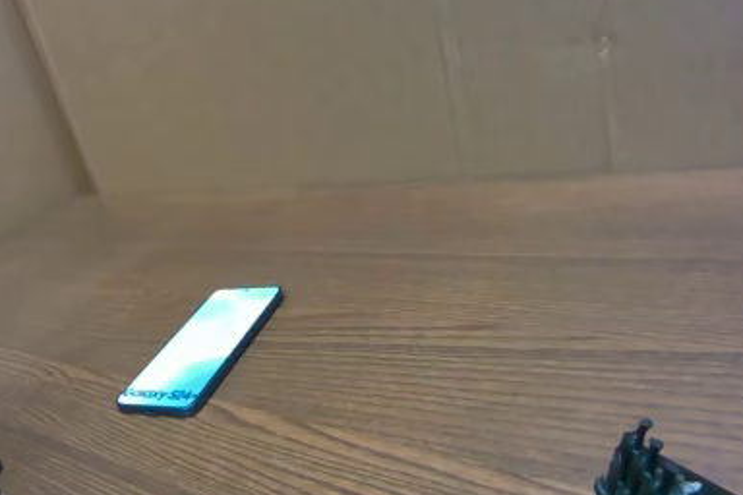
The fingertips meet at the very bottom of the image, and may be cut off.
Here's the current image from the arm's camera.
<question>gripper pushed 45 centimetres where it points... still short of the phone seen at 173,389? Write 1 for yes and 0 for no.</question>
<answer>0</answer>
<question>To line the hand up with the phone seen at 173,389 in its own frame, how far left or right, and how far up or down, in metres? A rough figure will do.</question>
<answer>0.10 to the left; 0.22 down</answer>
